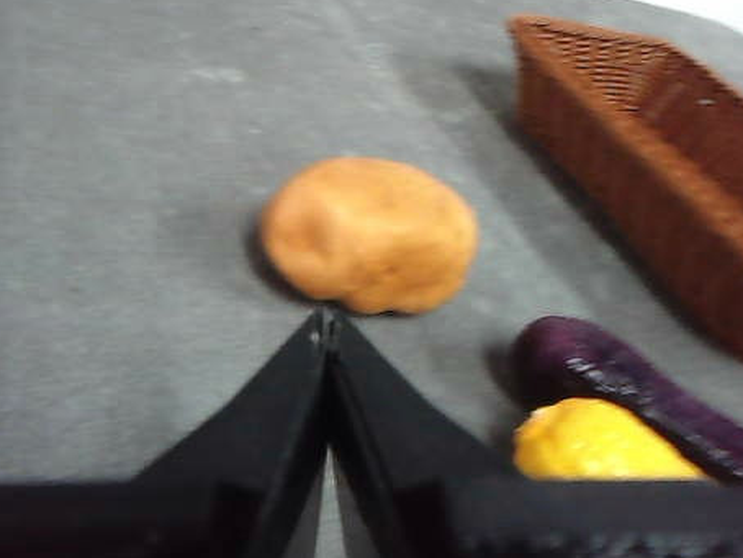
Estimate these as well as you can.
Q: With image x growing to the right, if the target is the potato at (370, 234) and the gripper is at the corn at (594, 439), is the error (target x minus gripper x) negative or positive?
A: negative
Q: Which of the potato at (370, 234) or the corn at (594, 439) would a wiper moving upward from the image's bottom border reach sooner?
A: the corn
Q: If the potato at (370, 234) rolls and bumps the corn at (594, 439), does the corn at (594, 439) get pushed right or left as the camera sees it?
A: right
